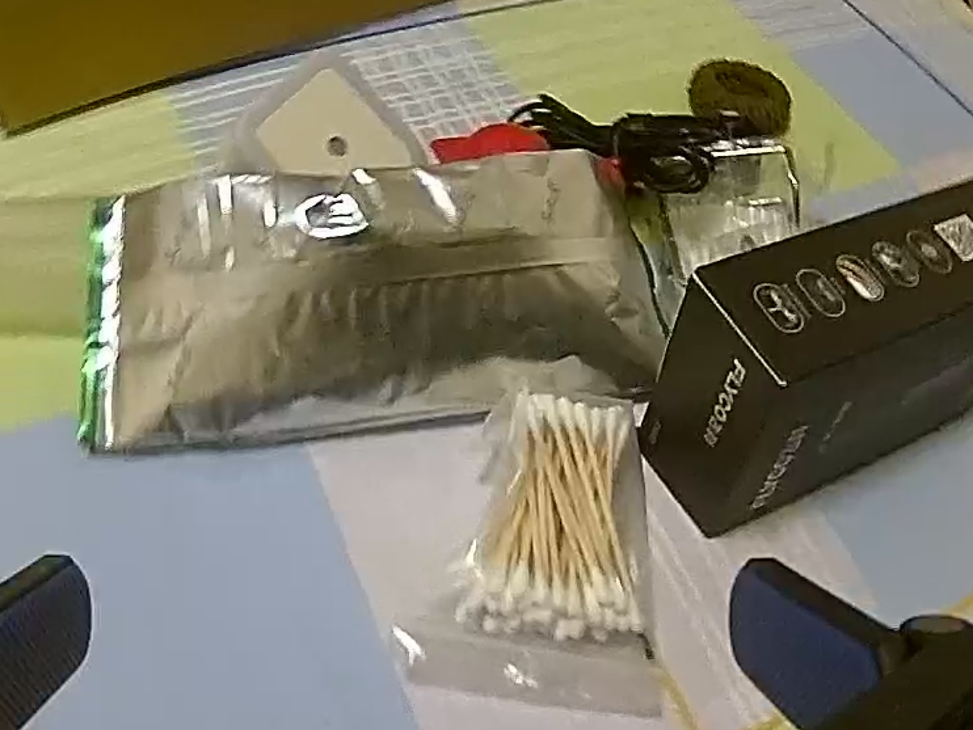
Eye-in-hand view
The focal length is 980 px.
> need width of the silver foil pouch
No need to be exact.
approximately 8 cm
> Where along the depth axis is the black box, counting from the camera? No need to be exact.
approximately 23 cm
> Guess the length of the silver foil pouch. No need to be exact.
approximately 18 cm
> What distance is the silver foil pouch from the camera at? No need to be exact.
approximately 29 cm
